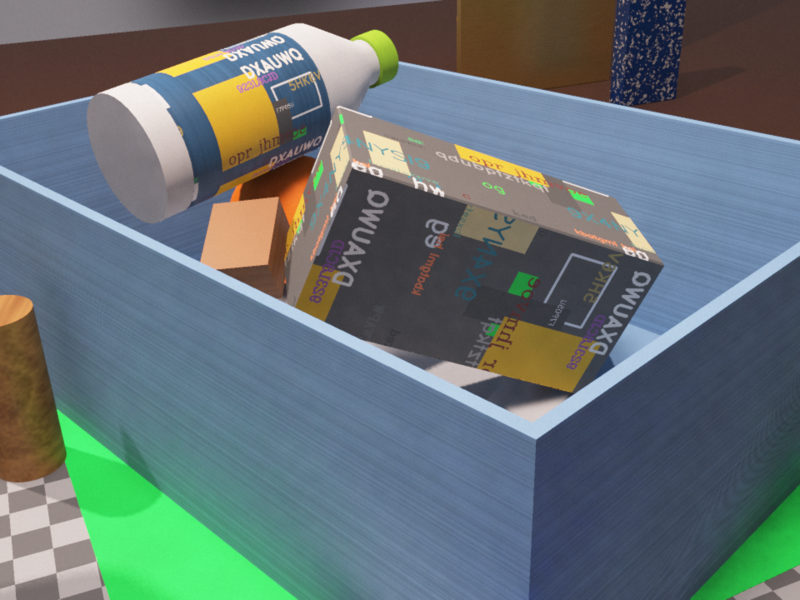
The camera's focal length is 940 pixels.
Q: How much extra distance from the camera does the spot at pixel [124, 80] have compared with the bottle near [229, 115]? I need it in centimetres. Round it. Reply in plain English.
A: How much farther the spot at pixel [124, 80] is than the bottle near [229, 115] from the camera: 325 centimeters.
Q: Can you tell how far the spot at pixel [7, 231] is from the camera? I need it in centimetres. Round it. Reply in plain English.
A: The distance between the lens and the spot at pixel [7, 231] is 42 centimeters.
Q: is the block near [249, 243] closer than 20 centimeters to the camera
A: No.
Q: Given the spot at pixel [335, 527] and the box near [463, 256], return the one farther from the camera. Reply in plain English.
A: Comparing the box near [463, 256] and the spot at pixel [335, 527], the more distant object is the box near [463, 256].
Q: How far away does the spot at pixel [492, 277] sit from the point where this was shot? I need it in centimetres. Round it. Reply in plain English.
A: The distance from the camera to the spot at pixel [492, 277] is 38 centimeters.
